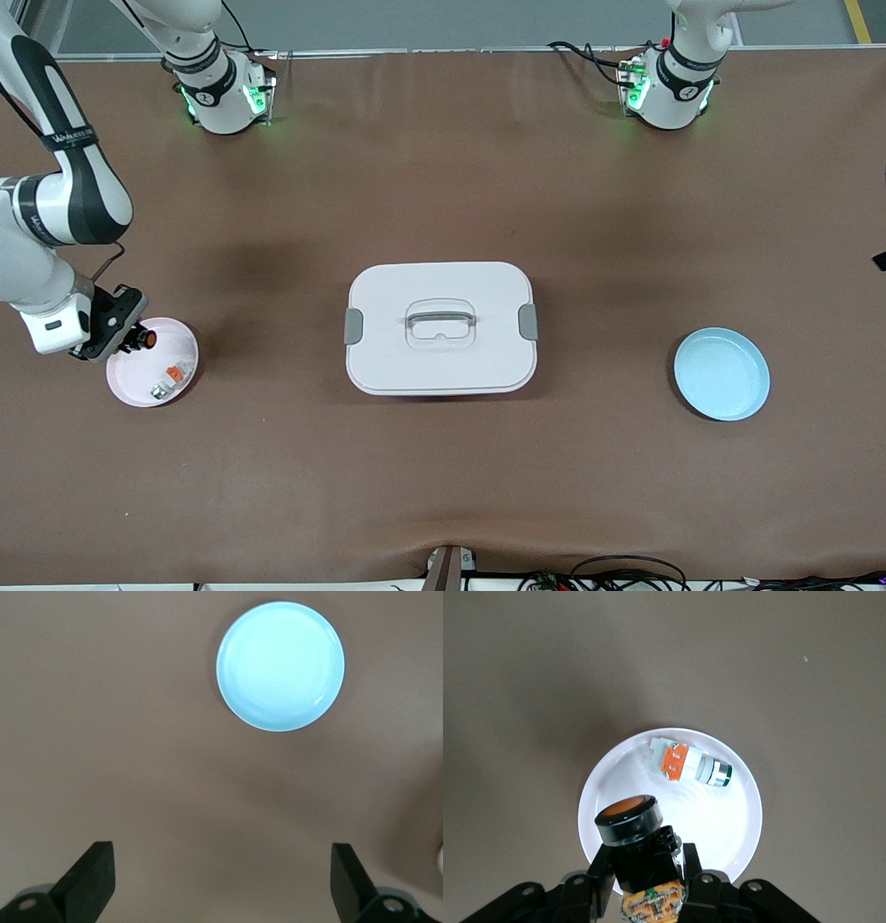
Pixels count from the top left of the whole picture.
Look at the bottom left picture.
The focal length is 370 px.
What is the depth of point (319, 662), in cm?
54.4
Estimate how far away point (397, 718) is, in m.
0.58
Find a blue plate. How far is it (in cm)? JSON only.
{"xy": [280, 666], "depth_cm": 54.2}
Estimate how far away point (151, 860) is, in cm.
61.0
